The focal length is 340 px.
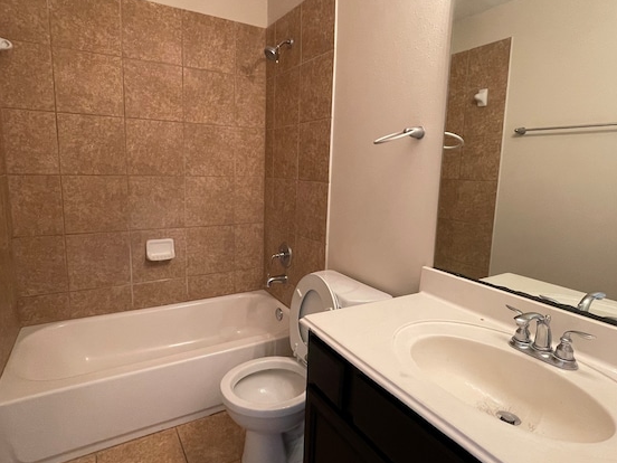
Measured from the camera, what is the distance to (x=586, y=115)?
849mm

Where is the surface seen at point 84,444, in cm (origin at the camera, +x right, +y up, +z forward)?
(-100, -95, 155)

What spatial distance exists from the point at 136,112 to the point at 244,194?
808 mm

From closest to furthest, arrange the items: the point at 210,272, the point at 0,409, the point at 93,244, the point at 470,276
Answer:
the point at 470,276 → the point at 0,409 → the point at 93,244 → the point at 210,272

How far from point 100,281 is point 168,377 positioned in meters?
0.77

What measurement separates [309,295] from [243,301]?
96 centimetres

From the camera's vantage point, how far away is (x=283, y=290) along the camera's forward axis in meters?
2.27

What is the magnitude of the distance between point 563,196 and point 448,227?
36cm

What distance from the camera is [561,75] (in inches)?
34.8

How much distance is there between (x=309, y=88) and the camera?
1823mm

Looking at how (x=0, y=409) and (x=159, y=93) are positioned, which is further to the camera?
(x=159, y=93)

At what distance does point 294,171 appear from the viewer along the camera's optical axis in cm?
201

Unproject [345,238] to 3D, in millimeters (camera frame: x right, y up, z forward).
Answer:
(179, -34, 1660)

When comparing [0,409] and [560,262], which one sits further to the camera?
[0,409]

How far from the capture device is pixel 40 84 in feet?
5.58

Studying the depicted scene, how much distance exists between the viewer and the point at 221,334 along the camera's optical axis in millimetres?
2387

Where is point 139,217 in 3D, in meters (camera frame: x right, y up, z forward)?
(-1.03, 0.09, 2.06)

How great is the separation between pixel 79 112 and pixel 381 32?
160 centimetres

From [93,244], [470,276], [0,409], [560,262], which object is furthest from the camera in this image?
[93,244]

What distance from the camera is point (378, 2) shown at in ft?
4.45

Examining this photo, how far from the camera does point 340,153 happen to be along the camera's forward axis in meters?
1.65

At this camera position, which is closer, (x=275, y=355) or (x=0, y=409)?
(x=0, y=409)

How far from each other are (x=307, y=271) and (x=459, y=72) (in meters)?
1.24
